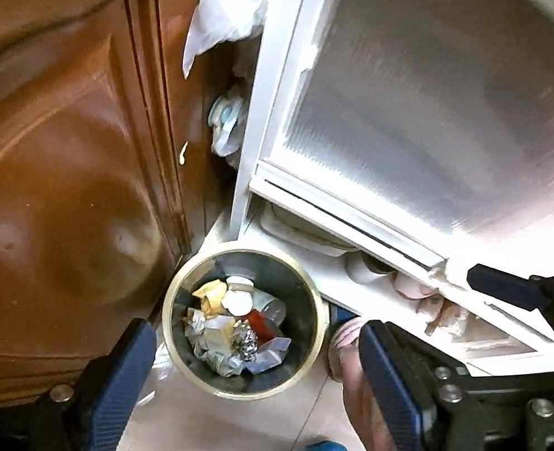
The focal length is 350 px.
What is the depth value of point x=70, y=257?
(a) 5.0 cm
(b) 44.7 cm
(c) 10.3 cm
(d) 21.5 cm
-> d
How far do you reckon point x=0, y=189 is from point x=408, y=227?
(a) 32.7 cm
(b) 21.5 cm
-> a
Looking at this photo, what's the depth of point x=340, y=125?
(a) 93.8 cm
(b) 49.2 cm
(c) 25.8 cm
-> c
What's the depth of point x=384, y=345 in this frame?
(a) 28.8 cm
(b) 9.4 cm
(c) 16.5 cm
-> b
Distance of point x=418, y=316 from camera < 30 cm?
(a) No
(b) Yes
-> a
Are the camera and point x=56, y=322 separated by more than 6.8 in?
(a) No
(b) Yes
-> b
